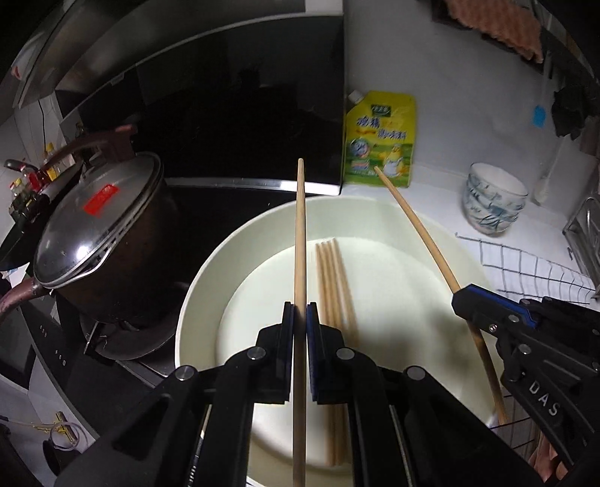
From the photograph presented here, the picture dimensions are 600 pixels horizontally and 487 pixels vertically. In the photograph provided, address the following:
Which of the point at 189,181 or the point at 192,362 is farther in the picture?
the point at 189,181

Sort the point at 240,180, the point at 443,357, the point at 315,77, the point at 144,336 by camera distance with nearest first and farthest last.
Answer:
the point at 443,357, the point at 144,336, the point at 315,77, the point at 240,180

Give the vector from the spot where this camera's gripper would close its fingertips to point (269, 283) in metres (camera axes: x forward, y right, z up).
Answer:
(0.118, -0.033, 0.000)

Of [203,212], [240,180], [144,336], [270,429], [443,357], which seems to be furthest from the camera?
[240,180]

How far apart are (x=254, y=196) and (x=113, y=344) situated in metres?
0.323

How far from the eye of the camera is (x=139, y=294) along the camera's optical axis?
6.91 inches

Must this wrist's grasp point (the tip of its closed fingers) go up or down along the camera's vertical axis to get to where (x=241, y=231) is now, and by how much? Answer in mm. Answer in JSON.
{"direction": "up", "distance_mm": 54}

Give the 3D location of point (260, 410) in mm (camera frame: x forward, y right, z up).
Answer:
(164, -34, -139)

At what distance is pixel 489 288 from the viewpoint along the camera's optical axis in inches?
6.55

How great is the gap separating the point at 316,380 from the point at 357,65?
0.418 m

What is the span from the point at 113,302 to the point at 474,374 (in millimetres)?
346

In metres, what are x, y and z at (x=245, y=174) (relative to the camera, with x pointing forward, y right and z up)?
(0.408, -0.102, 0.144)

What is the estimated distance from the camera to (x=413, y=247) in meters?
0.252

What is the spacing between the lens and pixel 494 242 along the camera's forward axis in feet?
0.896

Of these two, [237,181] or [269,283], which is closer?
[269,283]

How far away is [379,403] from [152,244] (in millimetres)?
206

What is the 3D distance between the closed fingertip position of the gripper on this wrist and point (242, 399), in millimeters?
78

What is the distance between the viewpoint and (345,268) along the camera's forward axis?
0.256m

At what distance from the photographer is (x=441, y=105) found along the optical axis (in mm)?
281

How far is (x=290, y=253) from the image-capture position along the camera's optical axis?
0.892 feet

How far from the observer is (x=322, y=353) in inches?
3.07

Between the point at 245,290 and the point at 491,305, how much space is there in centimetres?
22.5

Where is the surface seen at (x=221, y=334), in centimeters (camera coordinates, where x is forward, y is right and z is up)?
(21.2, -7.9, -8.4)

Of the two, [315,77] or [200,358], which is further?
[315,77]

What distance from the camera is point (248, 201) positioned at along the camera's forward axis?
38.6cm

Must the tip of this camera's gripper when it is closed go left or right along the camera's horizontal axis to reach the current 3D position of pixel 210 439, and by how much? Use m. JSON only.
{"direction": "left", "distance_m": 0.022}

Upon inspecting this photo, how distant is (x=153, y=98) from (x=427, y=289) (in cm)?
55.3
